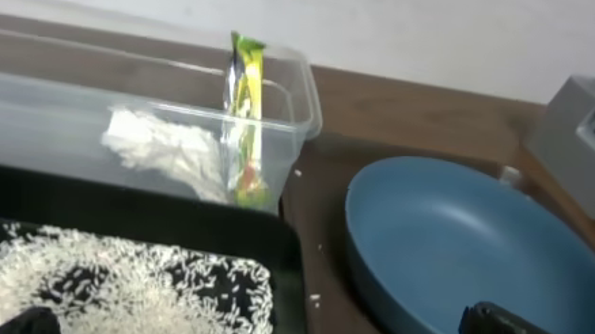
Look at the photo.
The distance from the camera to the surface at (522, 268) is 374 mm.
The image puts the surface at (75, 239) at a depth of 282 mm.
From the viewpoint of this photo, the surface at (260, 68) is 342 mm away.
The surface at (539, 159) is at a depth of 580 mm.
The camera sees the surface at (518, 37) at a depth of 668 mm.
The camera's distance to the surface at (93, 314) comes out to 245 mm.
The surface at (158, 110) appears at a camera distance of 257 mm.
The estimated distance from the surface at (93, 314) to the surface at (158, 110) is 125 mm.
